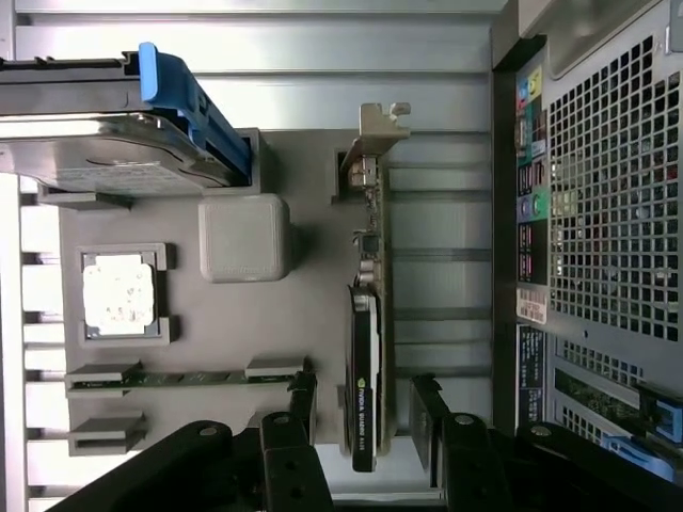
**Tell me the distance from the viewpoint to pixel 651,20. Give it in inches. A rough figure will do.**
6

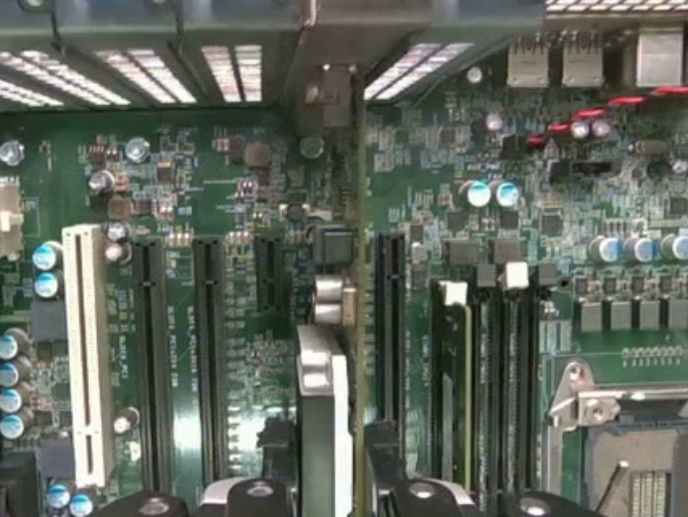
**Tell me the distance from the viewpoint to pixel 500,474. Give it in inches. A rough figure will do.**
9

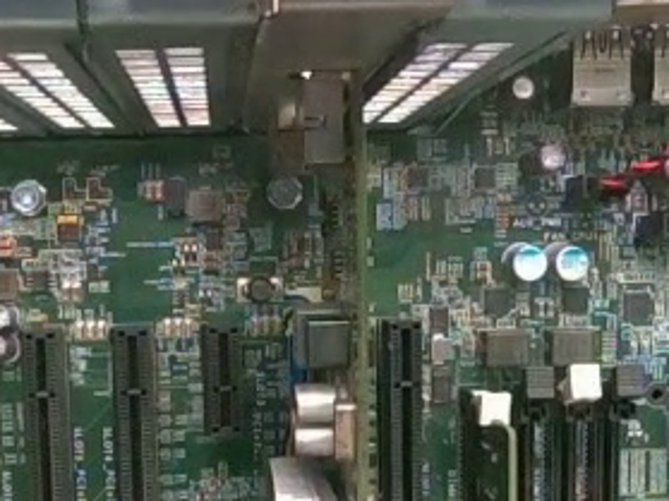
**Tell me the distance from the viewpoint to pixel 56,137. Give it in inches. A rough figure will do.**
8

